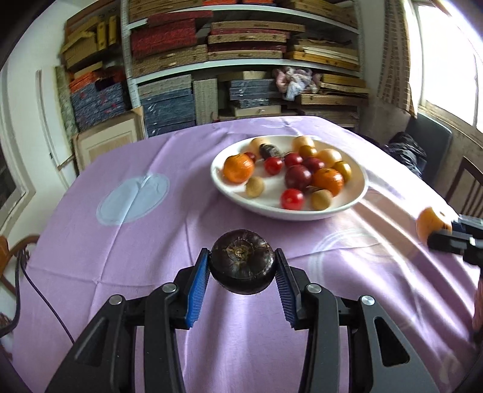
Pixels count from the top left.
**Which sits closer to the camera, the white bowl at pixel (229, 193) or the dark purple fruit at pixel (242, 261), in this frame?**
the dark purple fruit

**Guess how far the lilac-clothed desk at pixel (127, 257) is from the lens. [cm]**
20.1 centimetres

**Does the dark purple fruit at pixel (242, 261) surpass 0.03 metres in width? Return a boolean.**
true

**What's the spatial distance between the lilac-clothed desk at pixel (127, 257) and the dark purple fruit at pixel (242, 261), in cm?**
17.9 centimetres

